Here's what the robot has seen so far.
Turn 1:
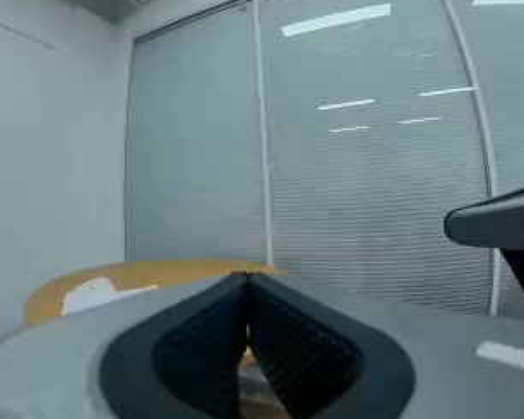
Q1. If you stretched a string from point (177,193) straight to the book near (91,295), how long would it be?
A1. 0.95 m

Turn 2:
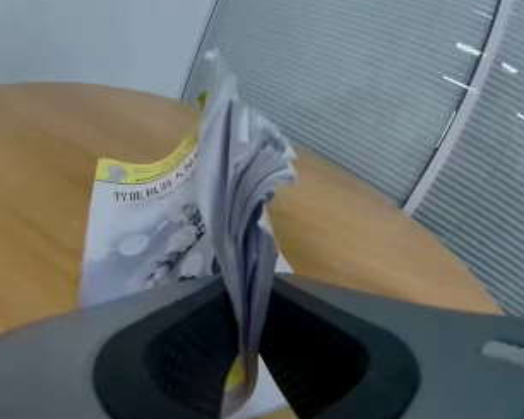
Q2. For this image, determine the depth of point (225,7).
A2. 0.91 m

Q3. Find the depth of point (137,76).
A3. 1.12 m

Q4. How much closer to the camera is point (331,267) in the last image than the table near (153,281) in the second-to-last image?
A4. 0.73 m

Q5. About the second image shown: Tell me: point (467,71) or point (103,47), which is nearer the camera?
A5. Point (467,71)

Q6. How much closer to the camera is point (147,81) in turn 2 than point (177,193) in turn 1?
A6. 0.41 m

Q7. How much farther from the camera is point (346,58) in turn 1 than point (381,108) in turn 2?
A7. 0.44 m

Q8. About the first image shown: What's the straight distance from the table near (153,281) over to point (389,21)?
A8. 1.72 m

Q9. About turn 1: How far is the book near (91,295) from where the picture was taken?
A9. 0.70 m

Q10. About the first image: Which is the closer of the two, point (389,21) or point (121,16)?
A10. Point (389,21)

